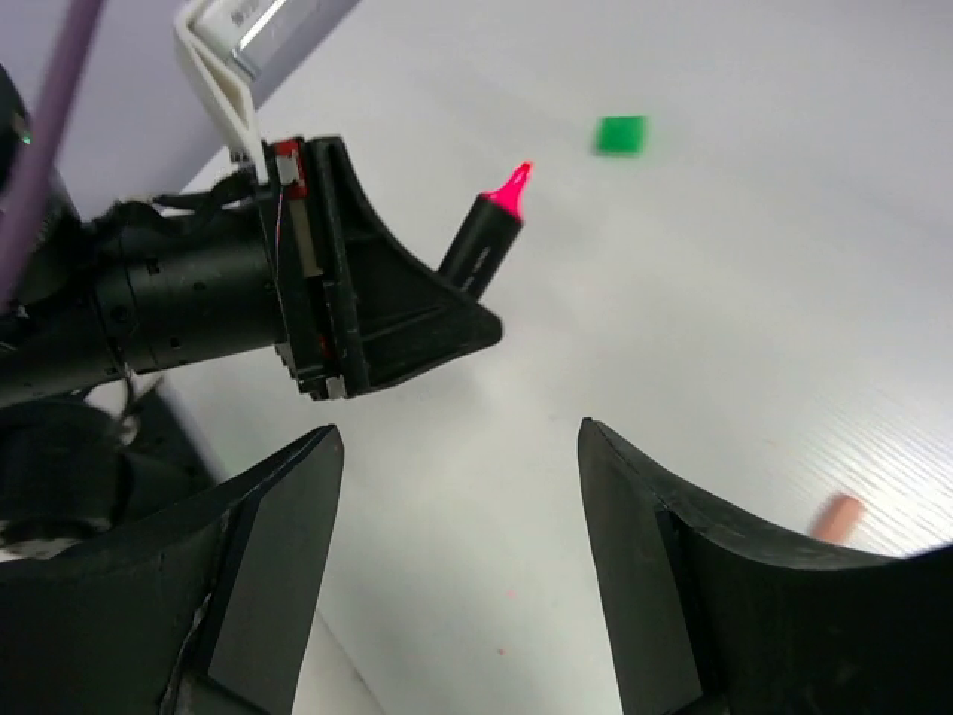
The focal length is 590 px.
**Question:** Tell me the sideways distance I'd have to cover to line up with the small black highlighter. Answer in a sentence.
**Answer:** The left/right gap between the gripper fingers and the small black highlighter measures 1.2 centimeters right.

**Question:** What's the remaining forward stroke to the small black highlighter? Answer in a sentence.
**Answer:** The forward distance from the fingertips along the approach axis to the small black highlighter is 13.8 centimeters.

